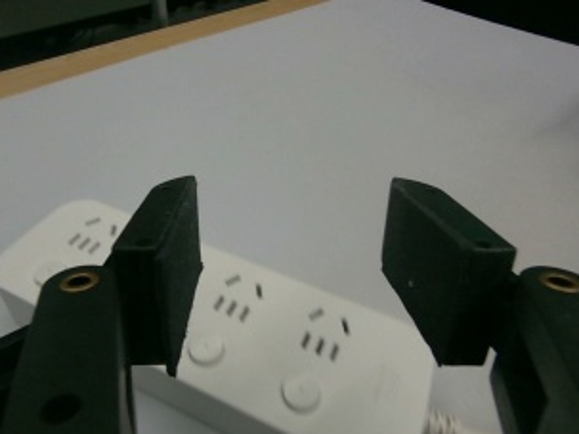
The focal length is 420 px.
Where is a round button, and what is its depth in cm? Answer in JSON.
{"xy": [300, 390], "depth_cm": 16.1}
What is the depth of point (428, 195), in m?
0.100
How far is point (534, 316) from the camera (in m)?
0.069
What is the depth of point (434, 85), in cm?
43.0
